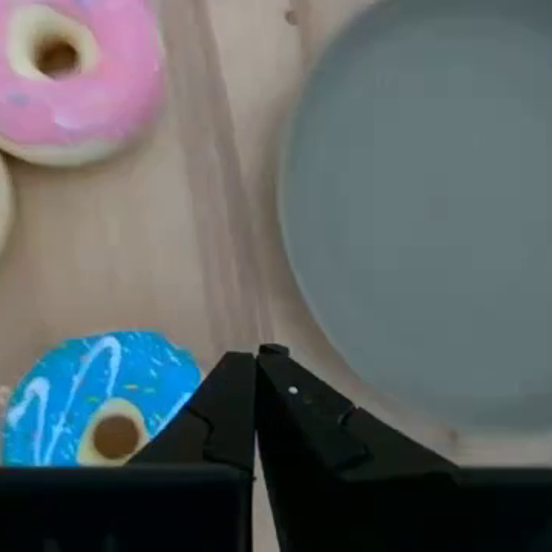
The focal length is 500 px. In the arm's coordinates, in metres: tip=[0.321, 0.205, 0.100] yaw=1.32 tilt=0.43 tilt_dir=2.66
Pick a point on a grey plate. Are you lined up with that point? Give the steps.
Grey plate: pixel (479, 200)
Where the gripper would land: (201, 336)
Offset right in the image ≈ 0.133 m
Offset up in the image ≈ 0.065 m
Image right, in the arm's axes = (cos(yaw), sin(yaw)) = (cos(1.32), sin(1.32)) = (0.248, 0.969)
Image up, in the arm's axes = (-sin(yaw), cos(yaw)) = (-0.969, 0.248)
Move = offset right · image right + offset up · image up = 0.133 · (0.248, 0.969) + 0.065 · (-0.969, 0.248) = (-0.030, 0.145) m
New position = tip + move = (0.321, 0.205) + (-0.030, 0.145) = (0.291, 0.350) m
Distance to move = √((-0.030)² + 0.145²) = 0.148 m
Lined up (within 0.02 m)? 0.148 ≥ 0.02, so no
